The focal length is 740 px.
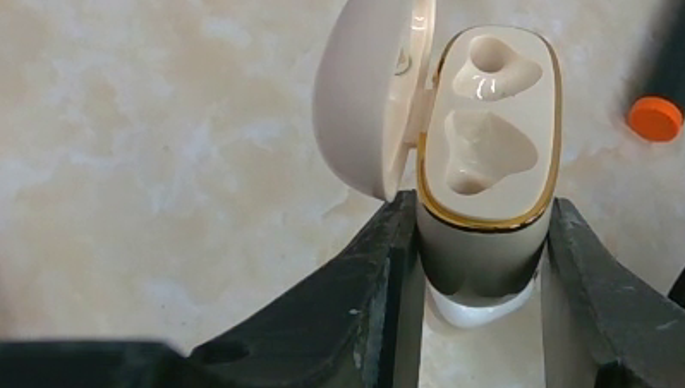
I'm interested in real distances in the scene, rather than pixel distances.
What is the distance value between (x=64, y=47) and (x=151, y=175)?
74mm

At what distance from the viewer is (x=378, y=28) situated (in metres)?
0.12

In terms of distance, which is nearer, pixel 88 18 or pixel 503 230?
pixel 503 230

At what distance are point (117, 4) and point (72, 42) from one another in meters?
0.03

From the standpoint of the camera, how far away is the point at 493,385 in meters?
0.37

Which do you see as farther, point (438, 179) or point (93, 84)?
point (93, 84)

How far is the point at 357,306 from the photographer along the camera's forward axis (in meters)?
0.09

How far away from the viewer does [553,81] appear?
0.13 m

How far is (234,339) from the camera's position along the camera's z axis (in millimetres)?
83

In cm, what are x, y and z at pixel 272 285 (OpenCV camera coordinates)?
(-3.0, 4.1, 35.4)

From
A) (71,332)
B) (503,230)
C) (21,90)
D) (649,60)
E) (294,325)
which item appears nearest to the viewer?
(294,325)

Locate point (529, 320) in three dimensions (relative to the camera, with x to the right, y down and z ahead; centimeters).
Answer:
(9.8, 6.6, 38.5)

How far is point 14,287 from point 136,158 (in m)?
0.07

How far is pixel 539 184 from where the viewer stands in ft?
0.37

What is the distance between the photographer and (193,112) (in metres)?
0.37

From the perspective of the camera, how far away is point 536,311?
38.8 centimetres

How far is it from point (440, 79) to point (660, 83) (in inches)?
14.10

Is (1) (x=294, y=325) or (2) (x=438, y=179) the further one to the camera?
(2) (x=438, y=179)

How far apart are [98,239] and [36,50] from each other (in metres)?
0.09

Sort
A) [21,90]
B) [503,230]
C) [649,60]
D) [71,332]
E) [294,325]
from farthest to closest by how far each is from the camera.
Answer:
[649,60] → [21,90] → [71,332] → [503,230] → [294,325]

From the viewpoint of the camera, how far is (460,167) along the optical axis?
0.12m

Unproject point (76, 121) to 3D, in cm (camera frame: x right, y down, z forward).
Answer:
(-11.6, -3.4, 35.5)
